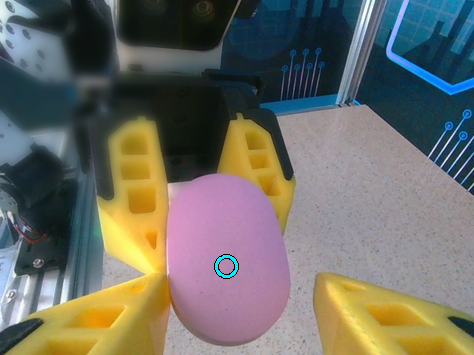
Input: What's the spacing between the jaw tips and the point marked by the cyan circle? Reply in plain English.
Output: 9 mm away.
